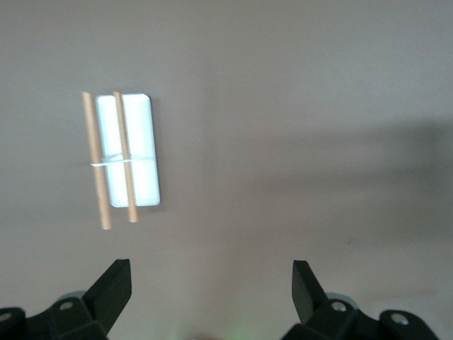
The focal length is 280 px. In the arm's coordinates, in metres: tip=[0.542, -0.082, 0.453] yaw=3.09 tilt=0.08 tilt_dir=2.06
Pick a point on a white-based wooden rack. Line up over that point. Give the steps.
White-based wooden rack: at (120, 159)
Spot straight below the gripper: (216, 169)
Offset right in the image ≈ -0.174 m
Offset up in the image ≈ 0.039 m
Image right, in the arm's axes = (cos(yaw), sin(yaw)) = (cos(3.09), sin(3.09)) = (-0.999, 0.052)
Image up, in the arm's axes = (-sin(yaw), cos(yaw)) = (-0.052, -0.999)
Move = offset right * image right + offset up * image up = -0.174 * (-0.999, 0.052) + 0.039 * (-0.052, -0.999) = (0.172, -0.048) m
Goal = tip + move = (0.542, -0.082) + (0.172, -0.048) = (0.714, -0.130) m
Distance to move = sqrt(0.172^2 + (-0.048)^2) = 0.179 m
Lined up before moving (within 0.02 m)? 0.179 >= 0.02, so no
